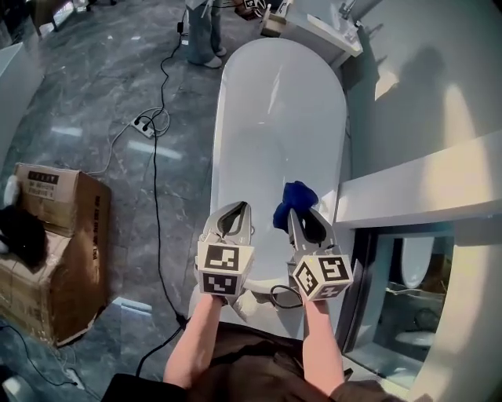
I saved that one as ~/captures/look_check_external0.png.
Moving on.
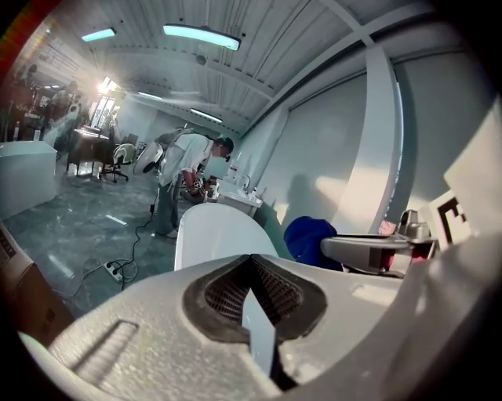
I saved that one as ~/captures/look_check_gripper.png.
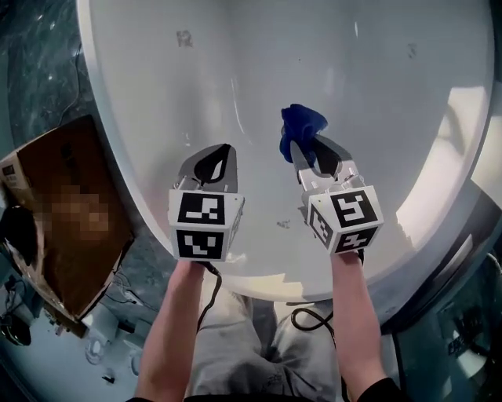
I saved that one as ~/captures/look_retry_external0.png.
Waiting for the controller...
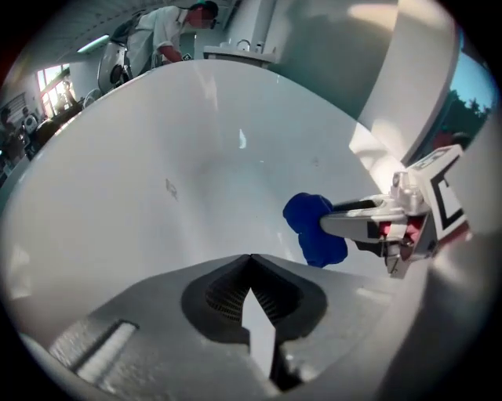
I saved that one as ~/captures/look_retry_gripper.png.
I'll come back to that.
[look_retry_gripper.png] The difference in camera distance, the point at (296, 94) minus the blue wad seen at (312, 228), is 27.3cm.
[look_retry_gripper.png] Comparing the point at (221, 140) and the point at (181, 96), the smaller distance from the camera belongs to the point at (181, 96).
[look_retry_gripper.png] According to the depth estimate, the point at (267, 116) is 51.7cm from the camera.
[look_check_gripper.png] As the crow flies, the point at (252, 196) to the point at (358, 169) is 109.5cm.
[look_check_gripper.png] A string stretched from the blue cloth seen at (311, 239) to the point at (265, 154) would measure 202.6cm.
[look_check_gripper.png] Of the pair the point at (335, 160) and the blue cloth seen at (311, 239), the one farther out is the point at (335, 160).
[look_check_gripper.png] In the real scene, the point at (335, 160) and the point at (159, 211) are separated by 187.2cm, point to point.
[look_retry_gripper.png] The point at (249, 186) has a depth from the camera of 58.6cm.
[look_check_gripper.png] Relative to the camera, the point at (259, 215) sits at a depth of 161.8cm.
